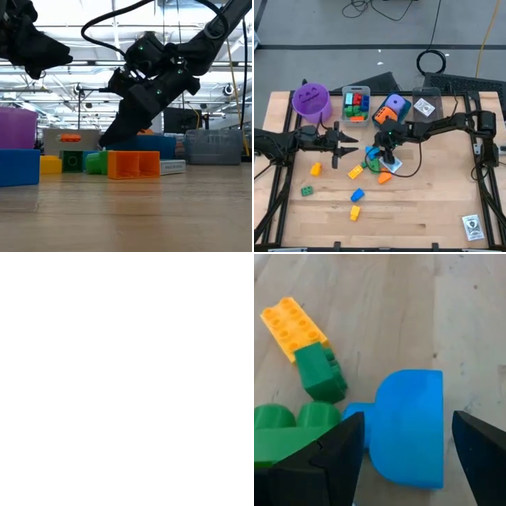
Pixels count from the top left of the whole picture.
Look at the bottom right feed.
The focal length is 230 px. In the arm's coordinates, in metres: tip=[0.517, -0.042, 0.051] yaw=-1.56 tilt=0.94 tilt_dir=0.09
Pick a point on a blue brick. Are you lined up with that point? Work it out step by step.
Blue brick: pixel (409, 429)
Spot straight below the gripper: (408, 427)
Error right in the picture ≈ 0.001 m
Error up in the picture ≈ -0.001 m
Picture right, in the arm's axes = (cos(yaw), sin(yaw)) = (cos(-1.56), sin(-1.56)) = (0.011, -1.000)
Picture up, in the arm's axes = (-sin(yaw), cos(yaw)) = (1.000, 0.011)
Move = error right · picture right + error up · picture up = 0.001 · (0.011, -1.000) + (-0.001) · (1.000, 0.011) = (-0.001, -0.001) m
Goal = tip + move = (0.517, -0.042) + (-0.001, -0.001) = (0.516, -0.043) m
Distance to move = √((-0.001)² + (-0.001)²) = 0.001 m
Lined up (within 0.02 m)? 0.001 < 0.02, so yes
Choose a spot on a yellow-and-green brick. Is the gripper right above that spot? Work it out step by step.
Yellow-and-green brick: pixel (303, 343)
Spot straight below the gripper: (408, 427)
Error right in the picture ≈ -0.072 m
Error up in the picture ≈ 0.069 m
Picture right, in the arm's axes = (cos(yaw), sin(yaw)) = (cos(-1.56), sin(-1.56)) = (0.011, -1.000)
Picture up, in the arm's axes = (-sin(yaw), cos(yaw)) = (1.000, 0.011)
Move = error right · picture right + error up · picture up = -0.072 · (0.011, -1.000) + 0.069 · (1.000, 0.011) = (0.068, 0.073) m
Goal = tip + move = (0.517, -0.042) + (0.068, 0.073) = (0.585, 0.031) m
Distance to move = √(0.068² + 0.073²) = 0.100 m
Lined up (within 0.02 m)? 0.100 ≥ 0.02, so no
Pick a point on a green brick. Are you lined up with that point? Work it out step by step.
Green brick: pixel (273, 437)
Spot straight below the gripper: (408, 427)
Error right in the picture ≈ -0.073 m
Error up in the picture ≈ -0.003 m
Picture right, in the arm's axes = (cos(yaw), sin(yaw)) = (cos(-1.56), sin(-1.56)) = (0.011, -1.000)
Picture up, in the arm's axes = (-sin(yaw), cos(yaw)) = (1.000, 0.011)
Move = error right · picture right + error up · picture up = -0.073 · (0.011, -1.000) + (-0.003) · (1.000, 0.011) = (-0.004, 0.073) m
Goal = tip + move = (0.517, -0.042) + (-0.004, 0.073) = (0.513, 0.031) m
Distance to move = √((-0.004)² + 0.073²) = 0.073 m
Lined up (within 0.02 m)? 0.073 ≥ 0.02, so no
